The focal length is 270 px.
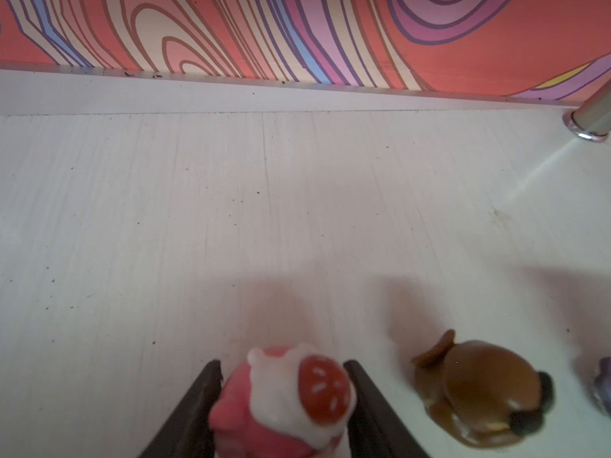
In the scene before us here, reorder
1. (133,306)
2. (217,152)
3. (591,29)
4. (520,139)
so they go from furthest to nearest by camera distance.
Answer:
(591,29) > (520,139) > (217,152) > (133,306)

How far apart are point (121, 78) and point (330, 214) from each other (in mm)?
289

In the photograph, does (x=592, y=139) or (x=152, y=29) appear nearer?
(x=592, y=139)

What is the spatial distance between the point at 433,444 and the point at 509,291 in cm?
8.4

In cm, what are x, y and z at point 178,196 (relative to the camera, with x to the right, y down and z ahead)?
(-7.3, -1.7, 14.6)

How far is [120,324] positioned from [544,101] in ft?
1.74

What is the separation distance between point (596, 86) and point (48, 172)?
1.948ft

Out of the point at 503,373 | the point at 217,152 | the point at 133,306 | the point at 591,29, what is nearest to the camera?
the point at 503,373

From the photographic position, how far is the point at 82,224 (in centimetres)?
13.0

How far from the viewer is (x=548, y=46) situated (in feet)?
1.09

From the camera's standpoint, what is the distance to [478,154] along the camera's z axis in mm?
198

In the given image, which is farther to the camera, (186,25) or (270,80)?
(270,80)

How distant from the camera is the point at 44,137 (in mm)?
149

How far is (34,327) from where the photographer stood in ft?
0.35

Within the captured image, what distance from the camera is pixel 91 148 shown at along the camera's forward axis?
15.1cm

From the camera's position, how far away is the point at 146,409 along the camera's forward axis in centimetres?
10.1

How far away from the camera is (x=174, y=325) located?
117 mm

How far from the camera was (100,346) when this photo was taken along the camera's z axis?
10.8 centimetres

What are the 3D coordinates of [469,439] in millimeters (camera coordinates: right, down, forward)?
(55, 67, 97)

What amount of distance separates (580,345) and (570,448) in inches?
1.78

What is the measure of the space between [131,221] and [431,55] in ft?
1.20

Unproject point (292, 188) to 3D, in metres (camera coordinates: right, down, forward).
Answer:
(-0.008, -0.023, 0.161)

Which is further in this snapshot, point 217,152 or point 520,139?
point 520,139
